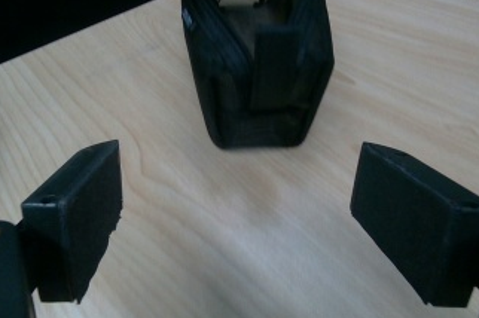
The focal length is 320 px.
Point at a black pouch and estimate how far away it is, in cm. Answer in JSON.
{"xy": [259, 43], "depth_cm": 13.9}
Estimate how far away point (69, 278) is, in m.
0.068
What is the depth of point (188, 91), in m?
0.244
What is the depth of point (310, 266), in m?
0.149
